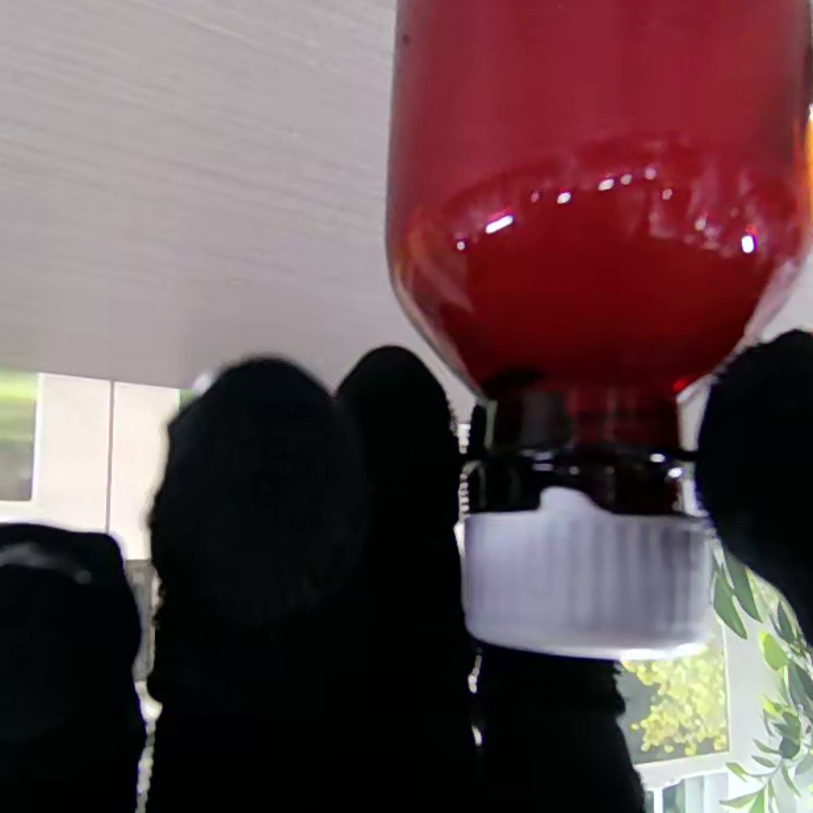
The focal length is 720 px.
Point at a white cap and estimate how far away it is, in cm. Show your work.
Location: (589, 579)
Endpoints: (585, 655), (593, 503)
Apparent size = √((593 - 585)² + (655 - 503)²) = 152 px
True size ≈ 1.8 cm
Distance = focal length × true size / apparent size = 720 × 1.8 / 152 = 8.5 cm
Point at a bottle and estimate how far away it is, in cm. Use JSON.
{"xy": [600, 168], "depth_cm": 7.6}
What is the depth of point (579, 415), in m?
0.085
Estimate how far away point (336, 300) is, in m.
0.332
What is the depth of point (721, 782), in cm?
67.0
